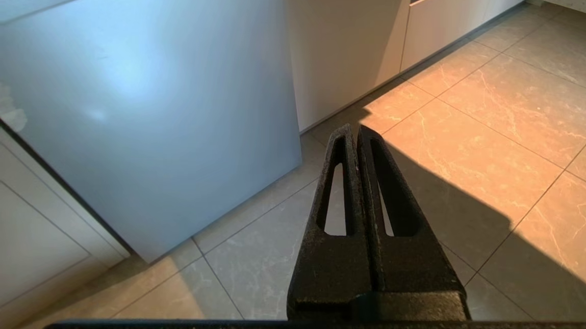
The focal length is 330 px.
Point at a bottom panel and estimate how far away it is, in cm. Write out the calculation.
Location: (152, 114)
Opposite edges: (39, 154), (290, 71)
Size in the image = sqrt((290 - 39)**2 + (154 - 71)**2) = 264 px
Real size ~ 59.6 cm
Distance from the camera = focal length * real size / size in the image = 330 * 59.6 / 264 = 74.5 cm
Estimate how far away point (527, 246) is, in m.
1.025
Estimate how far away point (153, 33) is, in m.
0.657
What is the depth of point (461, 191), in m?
1.169
